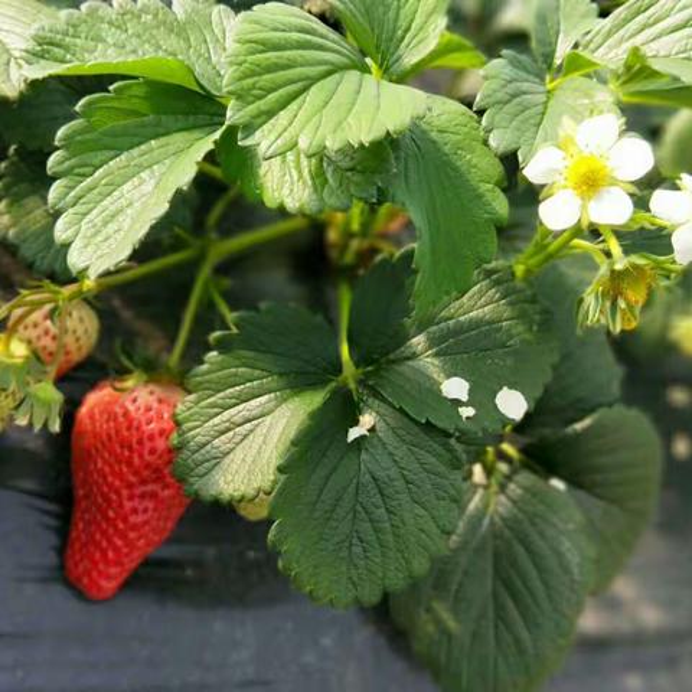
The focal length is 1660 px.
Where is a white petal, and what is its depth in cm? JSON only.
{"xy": [611, 206], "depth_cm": 36.0}
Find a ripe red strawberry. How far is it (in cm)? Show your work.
Position in the image: (123, 483)
Edges: (103, 599), (137, 385)
Apparent size = √((137 − 103)² + (599 − 385)²) = 217 px
Physical size ≈ 5.5 cm
Depth = focal length × physical size ÷ apparent size = 1660 × 5.5 ÷ 217 = 42.1 cm
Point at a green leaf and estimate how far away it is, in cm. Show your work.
Position in the image: (365, 502)
Edges: (316, 600), (405, 418)
Apparent size = √((405 − 316)² + (600 − 418)²) = 203 px
Physical size ≈ 4.8 cm
Depth = focal length × physical size ÷ apparent size = 1660 × 4.8 ÷ 203 = 39.3 cm
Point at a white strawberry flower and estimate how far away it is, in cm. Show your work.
Position in the image: (590, 175)
Edges: (539, 214), (639, 137)
Apparent size = √((639 − 539)² + (214 − 137)²) = 126 px
Physical size ≈ 2.8 cm
Depth = focal length × physical size ÷ apparent size = 1660 × 2.8 ÷ 126 = 36.9 cm
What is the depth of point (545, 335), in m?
0.414
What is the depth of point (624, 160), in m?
0.364
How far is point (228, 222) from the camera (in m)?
0.498
